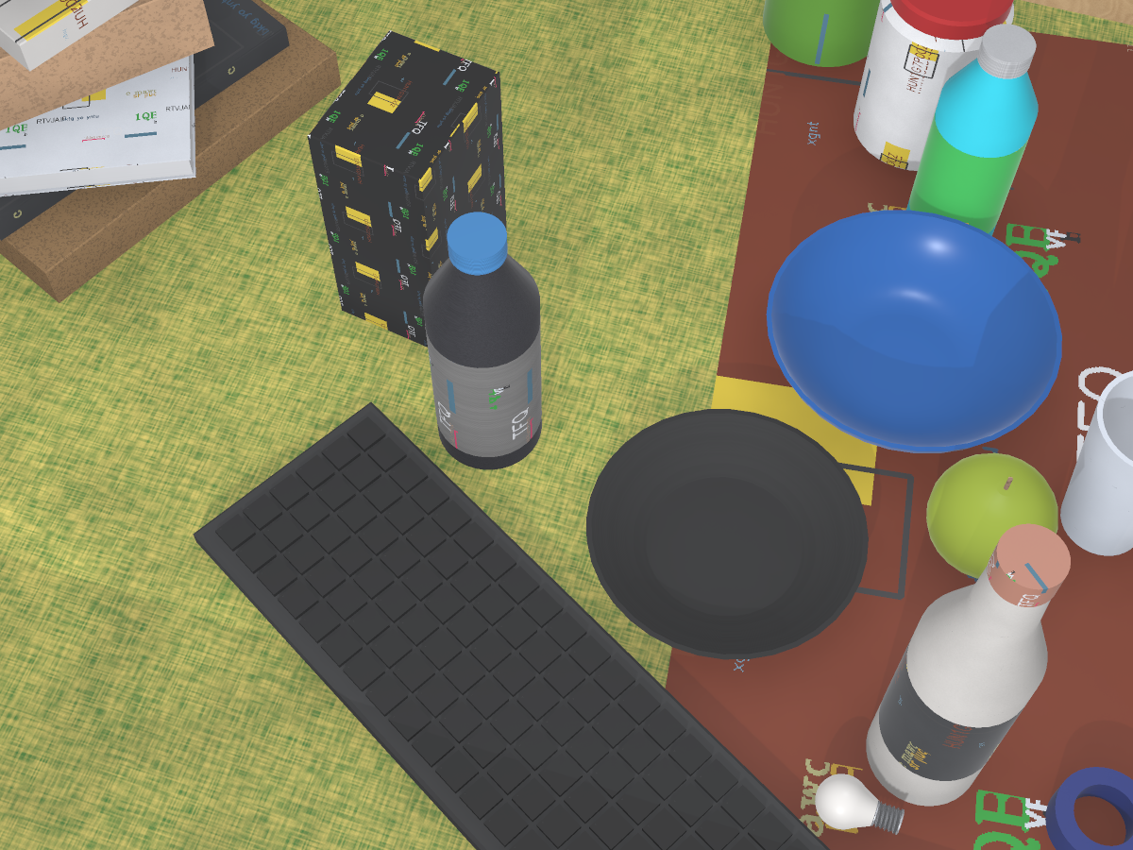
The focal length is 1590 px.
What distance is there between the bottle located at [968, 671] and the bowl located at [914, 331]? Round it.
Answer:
0.33 metres
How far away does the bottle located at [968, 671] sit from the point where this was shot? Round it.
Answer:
0.70 metres
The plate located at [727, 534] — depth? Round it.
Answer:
0.91 metres
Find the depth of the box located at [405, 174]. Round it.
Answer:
0.84 metres
